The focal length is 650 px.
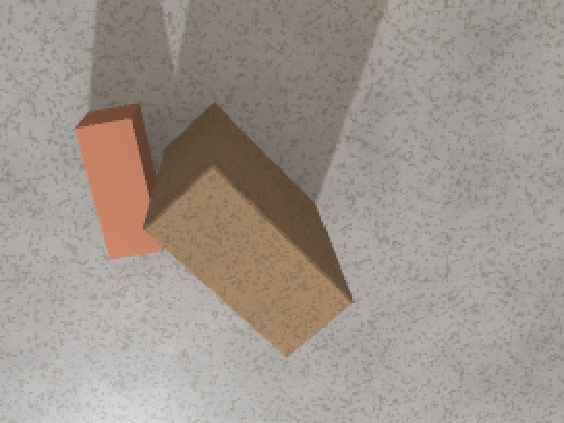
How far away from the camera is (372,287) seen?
325 millimetres

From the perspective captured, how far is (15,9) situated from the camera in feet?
0.854

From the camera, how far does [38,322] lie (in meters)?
0.315

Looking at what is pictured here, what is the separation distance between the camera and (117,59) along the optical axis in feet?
0.892

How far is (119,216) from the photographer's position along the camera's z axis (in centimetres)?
26.7
